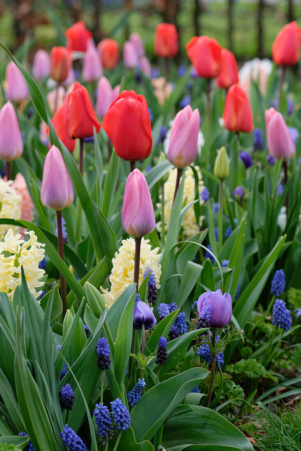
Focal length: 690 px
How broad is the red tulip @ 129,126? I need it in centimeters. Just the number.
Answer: 4.6
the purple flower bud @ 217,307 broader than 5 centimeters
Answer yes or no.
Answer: no
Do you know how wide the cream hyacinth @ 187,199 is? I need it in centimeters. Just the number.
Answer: 6.0
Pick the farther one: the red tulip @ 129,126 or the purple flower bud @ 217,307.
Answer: red tulip
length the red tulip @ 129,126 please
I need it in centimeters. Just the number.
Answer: 7.2
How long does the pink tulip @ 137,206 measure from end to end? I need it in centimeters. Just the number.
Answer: 6.0
